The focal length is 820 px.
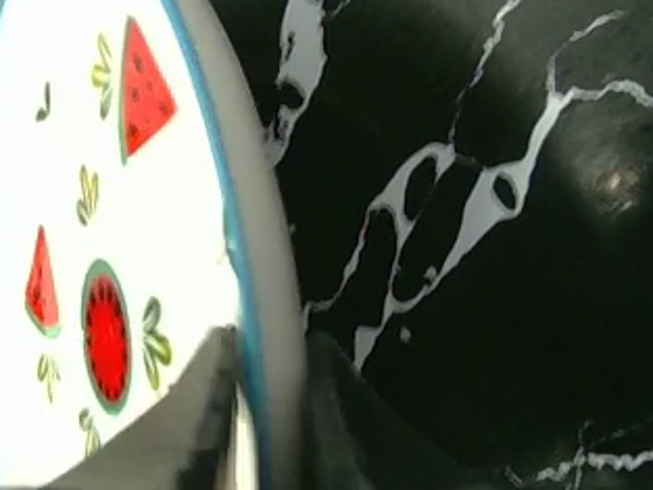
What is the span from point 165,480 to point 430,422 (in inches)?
3.97

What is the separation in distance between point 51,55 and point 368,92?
0.308 feet

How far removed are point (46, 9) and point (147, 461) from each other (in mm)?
159

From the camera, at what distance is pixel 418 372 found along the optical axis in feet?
0.567

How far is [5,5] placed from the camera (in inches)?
8.69

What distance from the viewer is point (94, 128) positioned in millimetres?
211

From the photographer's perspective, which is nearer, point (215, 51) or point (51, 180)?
point (215, 51)

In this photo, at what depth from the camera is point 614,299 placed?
144mm

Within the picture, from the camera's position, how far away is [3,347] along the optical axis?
27.0 cm

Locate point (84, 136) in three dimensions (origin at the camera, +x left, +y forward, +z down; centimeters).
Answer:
(6.5, 21.6, -2.9)

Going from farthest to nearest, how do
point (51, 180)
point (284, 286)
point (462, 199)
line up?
1. point (51, 180)
2. point (462, 199)
3. point (284, 286)

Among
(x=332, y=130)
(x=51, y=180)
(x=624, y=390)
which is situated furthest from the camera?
(x=51, y=180)

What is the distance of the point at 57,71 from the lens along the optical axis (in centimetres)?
21.8

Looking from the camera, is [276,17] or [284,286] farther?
[276,17]

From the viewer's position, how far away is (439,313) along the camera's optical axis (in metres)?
0.168

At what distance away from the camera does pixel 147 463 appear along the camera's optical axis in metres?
0.082

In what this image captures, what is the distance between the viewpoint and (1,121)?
0.250 meters

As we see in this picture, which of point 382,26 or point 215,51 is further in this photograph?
point 382,26

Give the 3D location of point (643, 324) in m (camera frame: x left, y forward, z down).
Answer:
(-0.053, 0.140, 0.013)

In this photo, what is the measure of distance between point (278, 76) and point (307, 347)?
3.60 inches

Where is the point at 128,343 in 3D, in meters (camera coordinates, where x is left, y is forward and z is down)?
(0.051, 0.208, 0.025)

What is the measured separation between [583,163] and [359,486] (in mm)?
90
